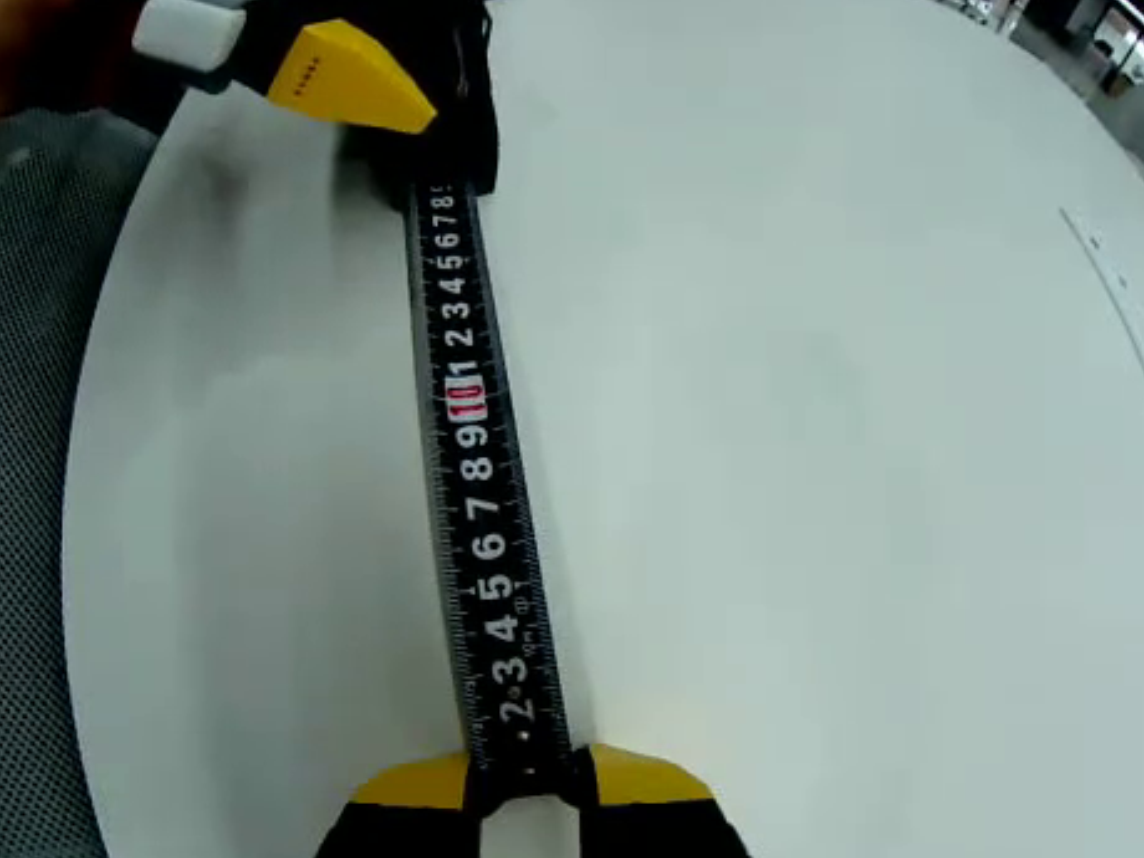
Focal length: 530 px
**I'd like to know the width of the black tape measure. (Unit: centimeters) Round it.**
Around 2 centimeters

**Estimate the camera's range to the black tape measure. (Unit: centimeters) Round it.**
Around 12 centimeters

